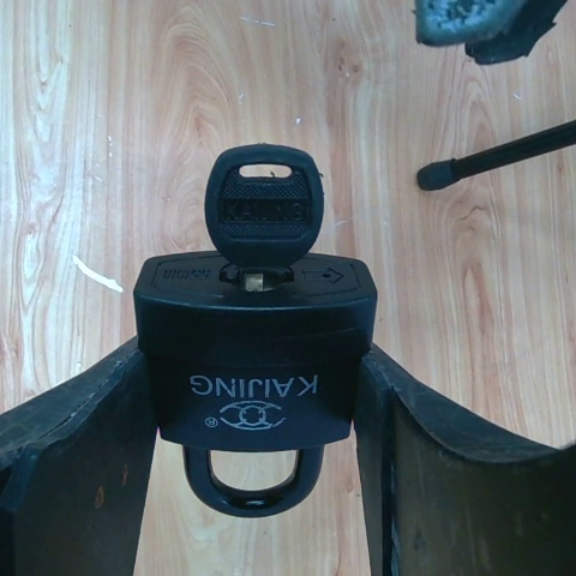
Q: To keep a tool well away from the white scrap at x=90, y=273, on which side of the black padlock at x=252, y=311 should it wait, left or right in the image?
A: Right
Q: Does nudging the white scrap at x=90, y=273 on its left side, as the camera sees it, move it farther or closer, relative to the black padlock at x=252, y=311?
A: Closer
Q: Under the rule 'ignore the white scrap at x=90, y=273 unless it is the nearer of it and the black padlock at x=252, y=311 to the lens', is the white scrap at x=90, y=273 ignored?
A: Yes
